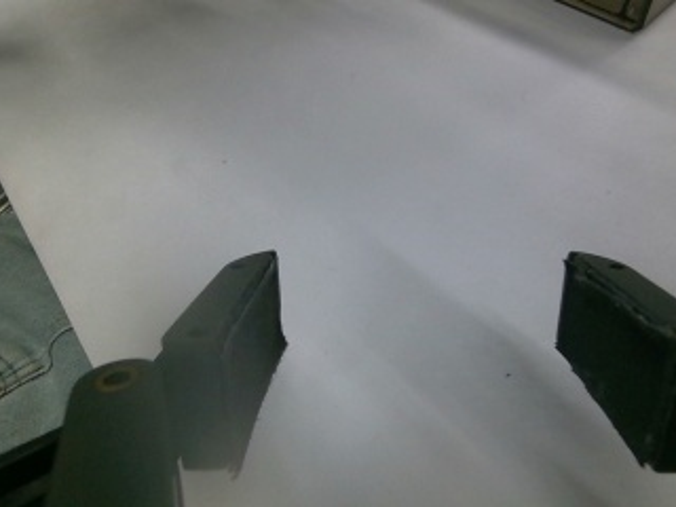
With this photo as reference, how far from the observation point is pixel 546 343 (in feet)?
0.405

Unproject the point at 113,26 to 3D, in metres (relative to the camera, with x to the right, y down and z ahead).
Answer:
(-0.117, -0.119, 0.251)

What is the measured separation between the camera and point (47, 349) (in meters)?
0.262

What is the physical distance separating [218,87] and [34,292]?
17.1 centimetres

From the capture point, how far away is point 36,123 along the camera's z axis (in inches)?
8.98

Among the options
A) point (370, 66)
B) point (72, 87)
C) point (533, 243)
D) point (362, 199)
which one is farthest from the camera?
point (72, 87)

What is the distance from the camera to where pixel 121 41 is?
24.2 centimetres

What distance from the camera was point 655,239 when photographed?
12.8 centimetres

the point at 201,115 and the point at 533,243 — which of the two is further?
the point at 201,115

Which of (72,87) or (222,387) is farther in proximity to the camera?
(72,87)

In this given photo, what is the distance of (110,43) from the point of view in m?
0.244

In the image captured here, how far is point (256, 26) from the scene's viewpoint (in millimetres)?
221

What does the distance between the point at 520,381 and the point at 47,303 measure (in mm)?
261

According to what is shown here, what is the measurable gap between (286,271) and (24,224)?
12.0 cm

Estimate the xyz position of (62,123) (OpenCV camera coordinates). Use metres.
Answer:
(-0.127, -0.060, 0.223)

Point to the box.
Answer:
(617, 7)

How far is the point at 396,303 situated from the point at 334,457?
0.047 metres

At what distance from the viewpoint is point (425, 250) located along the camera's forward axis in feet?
0.479
